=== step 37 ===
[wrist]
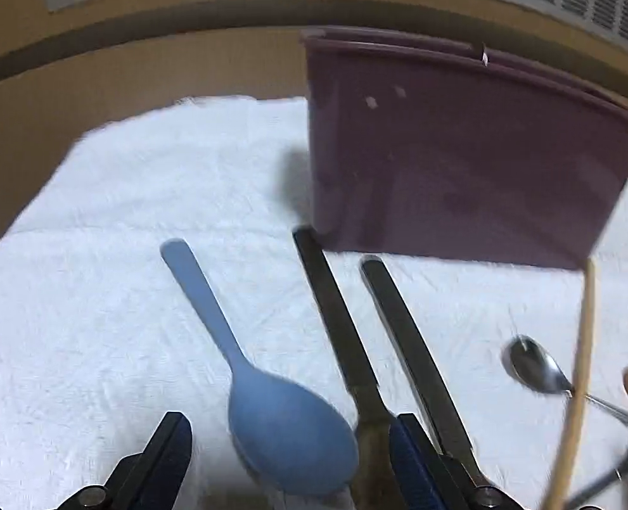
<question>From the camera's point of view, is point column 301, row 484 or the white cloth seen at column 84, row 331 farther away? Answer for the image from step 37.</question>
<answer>the white cloth seen at column 84, row 331</answer>
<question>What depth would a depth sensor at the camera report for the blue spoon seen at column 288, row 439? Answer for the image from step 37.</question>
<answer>120mm</answer>
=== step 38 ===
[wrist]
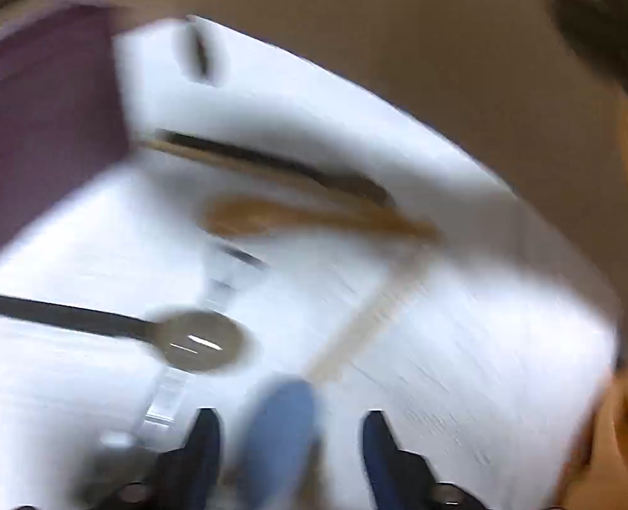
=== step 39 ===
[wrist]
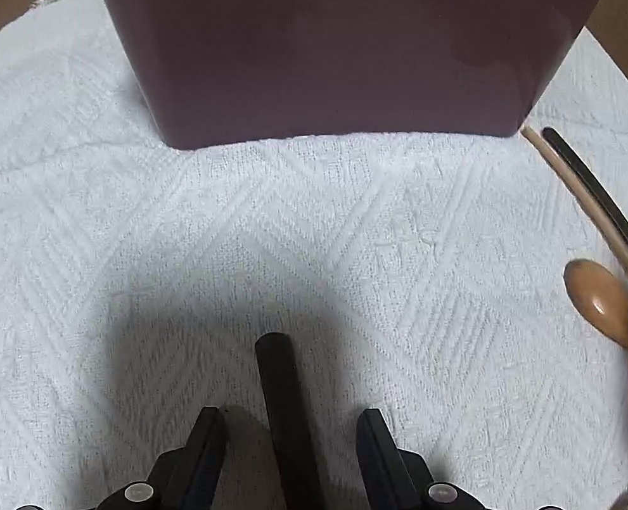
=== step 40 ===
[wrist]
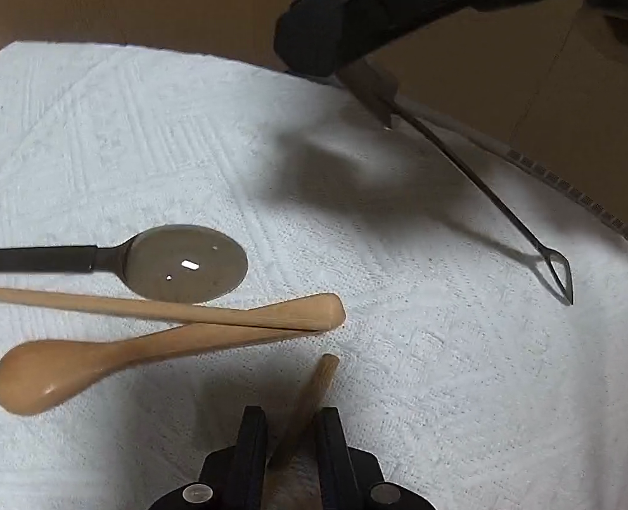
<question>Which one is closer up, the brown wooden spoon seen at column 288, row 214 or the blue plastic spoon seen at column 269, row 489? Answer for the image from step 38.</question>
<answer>the blue plastic spoon</answer>
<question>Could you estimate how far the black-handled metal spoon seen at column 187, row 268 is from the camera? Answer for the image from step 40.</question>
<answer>141mm</answer>
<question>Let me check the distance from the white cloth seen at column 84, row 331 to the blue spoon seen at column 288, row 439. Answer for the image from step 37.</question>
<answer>109mm</answer>
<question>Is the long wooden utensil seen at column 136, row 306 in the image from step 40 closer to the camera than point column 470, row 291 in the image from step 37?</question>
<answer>yes</answer>
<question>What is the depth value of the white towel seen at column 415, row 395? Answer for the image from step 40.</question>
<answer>124mm</answer>
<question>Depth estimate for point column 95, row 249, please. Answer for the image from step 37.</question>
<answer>200mm</answer>
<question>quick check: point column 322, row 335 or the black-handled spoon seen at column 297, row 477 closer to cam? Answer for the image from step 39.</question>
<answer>the black-handled spoon seen at column 297, row 477</answer>
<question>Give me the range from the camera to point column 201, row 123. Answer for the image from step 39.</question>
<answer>147mm</answer>
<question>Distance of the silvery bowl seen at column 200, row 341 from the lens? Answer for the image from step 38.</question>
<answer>179mm</answer>
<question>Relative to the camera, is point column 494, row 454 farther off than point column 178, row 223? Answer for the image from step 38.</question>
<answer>no</answer>
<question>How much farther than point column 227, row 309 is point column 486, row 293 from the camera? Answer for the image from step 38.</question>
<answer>41mm</answer>
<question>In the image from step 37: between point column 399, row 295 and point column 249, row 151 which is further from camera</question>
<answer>point column 249, row 151</answer>
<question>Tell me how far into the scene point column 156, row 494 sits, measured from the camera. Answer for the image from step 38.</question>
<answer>67mm</answer>
